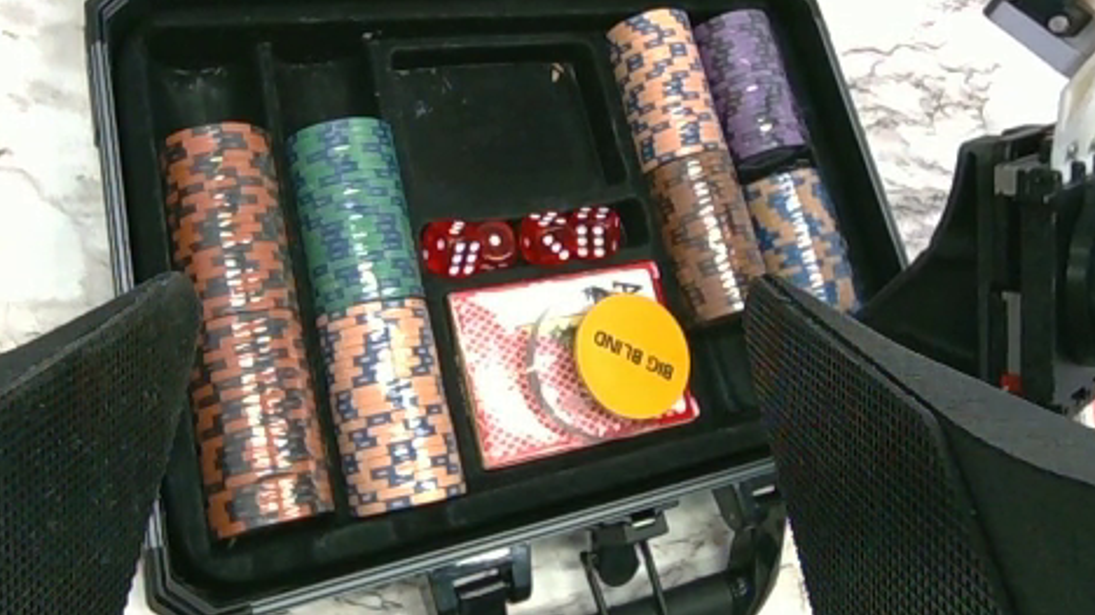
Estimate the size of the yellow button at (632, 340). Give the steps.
Real size ~ 4.6 cm
Edge pixels: (632, 295), (632, 417)
Size in pixels = 417 - 295 = 122 px
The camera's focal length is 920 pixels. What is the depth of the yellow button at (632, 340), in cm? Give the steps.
Depth = focal length * real size / size in pixels = 920 * 4.6 / 122 = 34.7 cm
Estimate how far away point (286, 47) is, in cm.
35.7
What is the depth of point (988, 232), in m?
0.302
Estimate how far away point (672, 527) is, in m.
0.371
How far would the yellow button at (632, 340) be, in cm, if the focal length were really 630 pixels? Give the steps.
Depth = focal length * real size / size in pixels = 630 * 4.6 / 122 = 23.8 cm
